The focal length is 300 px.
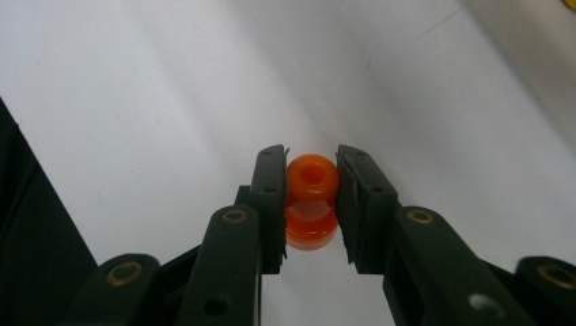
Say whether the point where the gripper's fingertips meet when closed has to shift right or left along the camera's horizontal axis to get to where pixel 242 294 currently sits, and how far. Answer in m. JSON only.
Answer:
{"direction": "left", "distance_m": 0.016}

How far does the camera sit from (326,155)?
0.513 feet

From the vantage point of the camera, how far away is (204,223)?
15.7 centimetres

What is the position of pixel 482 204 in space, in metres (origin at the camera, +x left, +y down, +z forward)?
(-0.100, 0.021, 0.150)

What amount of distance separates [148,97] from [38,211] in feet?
0.48

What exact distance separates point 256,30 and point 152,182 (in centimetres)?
10.1

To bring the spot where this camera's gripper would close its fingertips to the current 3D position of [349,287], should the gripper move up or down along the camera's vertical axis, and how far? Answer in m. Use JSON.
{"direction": "down", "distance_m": 0.057}

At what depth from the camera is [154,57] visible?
16.5 centimetres

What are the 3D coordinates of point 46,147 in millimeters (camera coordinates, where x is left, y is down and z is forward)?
(134, -9, 163)

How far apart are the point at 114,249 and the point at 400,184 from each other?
15.5cm

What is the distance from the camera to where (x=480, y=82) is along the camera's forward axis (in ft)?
0.51

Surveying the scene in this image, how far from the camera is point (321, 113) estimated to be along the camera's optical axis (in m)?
0.16

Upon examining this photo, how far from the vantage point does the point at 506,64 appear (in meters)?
0.15

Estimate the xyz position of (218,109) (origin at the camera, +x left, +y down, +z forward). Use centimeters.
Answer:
(3.8, -2.9, 16.1)

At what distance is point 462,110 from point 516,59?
40 millimetres

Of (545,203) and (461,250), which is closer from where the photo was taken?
(461,250)

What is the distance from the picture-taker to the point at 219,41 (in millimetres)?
164

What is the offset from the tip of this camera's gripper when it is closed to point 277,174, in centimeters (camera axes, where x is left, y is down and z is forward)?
(1.2, -0.3, -2.7)

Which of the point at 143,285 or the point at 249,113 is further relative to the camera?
the point at 249,113

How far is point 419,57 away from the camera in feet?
0.52

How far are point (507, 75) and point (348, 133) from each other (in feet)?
0.29

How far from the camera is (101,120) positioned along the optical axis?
6.44 inches

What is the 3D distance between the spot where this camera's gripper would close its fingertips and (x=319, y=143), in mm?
49

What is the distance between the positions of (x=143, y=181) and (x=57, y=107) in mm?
66
